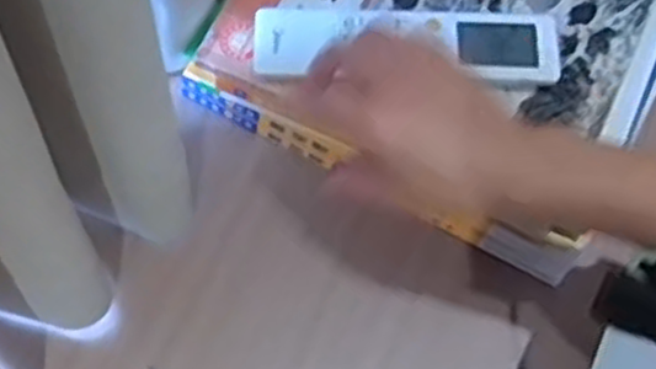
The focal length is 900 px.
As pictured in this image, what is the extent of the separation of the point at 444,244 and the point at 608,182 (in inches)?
7.67

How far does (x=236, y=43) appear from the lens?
60.4 centimetres

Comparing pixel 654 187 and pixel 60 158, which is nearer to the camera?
pixel 654 187

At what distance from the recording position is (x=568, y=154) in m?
0.467

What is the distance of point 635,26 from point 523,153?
0.211 m

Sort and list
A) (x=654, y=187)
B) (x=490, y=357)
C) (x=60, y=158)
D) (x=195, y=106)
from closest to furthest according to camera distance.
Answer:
1. (x=654, y=187)
2. (x=60, y=158)
3. (x=490, y=357)
4. (x=195, y=106)

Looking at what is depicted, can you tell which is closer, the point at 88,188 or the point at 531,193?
the point at 531,193

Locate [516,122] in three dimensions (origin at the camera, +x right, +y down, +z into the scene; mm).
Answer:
(96, -31, 490)

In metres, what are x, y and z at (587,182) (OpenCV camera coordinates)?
(0.126, 0.000, 0.463)

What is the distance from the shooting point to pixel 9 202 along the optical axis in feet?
1.324

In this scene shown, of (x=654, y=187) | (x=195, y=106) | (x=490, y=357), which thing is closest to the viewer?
(x=654, y=187)

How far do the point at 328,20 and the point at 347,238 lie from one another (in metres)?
0.154

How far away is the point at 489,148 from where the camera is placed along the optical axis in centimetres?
47.7

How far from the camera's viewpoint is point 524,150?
1.545 ft

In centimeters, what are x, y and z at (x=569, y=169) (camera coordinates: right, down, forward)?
(11.7, -0.7, 46.4)

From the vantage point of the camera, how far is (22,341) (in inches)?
22.97

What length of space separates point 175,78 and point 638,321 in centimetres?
35.7

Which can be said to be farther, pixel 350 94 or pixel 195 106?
pixel 195 106

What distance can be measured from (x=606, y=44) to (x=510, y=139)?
0.184m

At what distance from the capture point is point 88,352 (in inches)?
22.76

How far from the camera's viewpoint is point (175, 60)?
0.655 metres

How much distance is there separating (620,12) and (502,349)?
23.6 cm

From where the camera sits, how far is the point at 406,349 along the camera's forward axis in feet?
1.994
